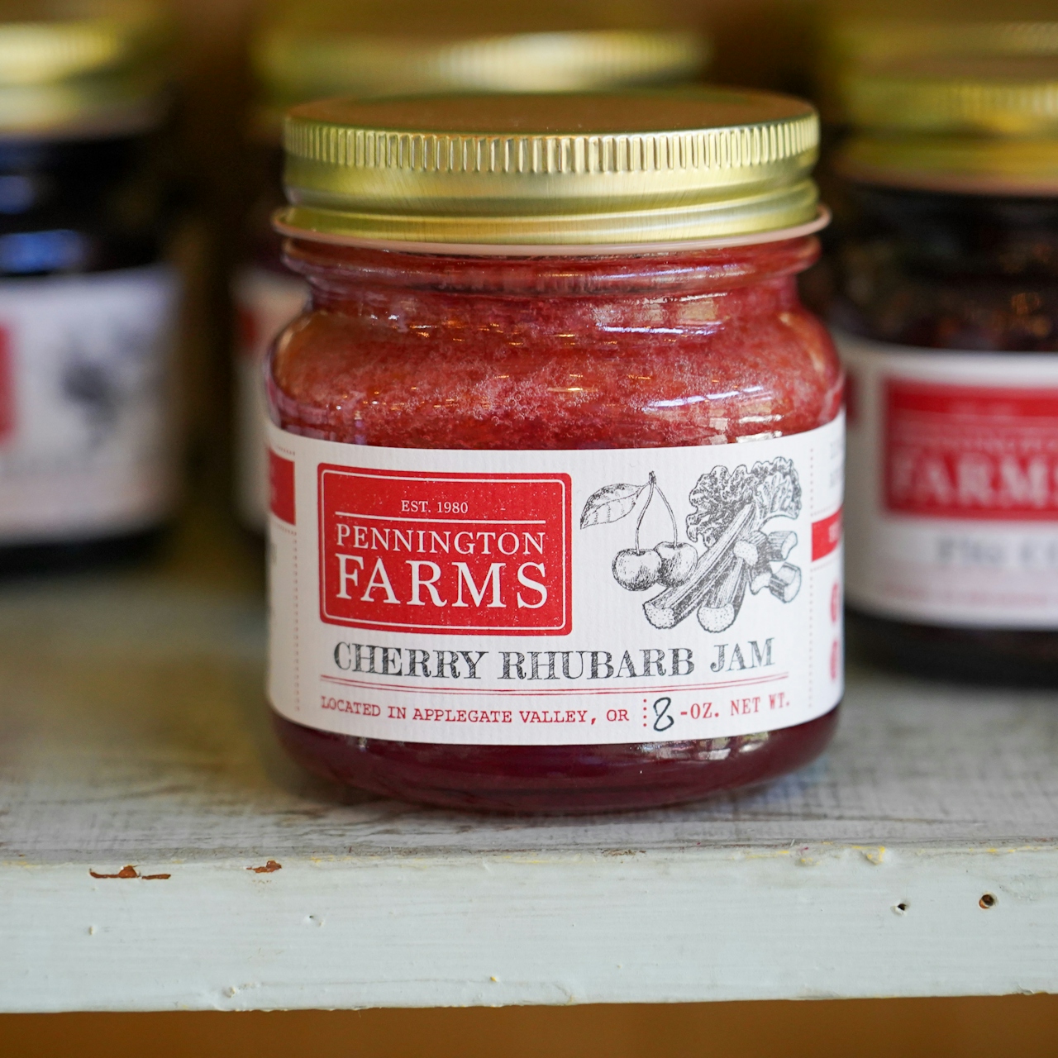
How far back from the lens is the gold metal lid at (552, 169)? 33.1 centimetres
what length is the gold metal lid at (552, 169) 6.9 centimetres
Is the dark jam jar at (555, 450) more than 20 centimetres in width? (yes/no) no
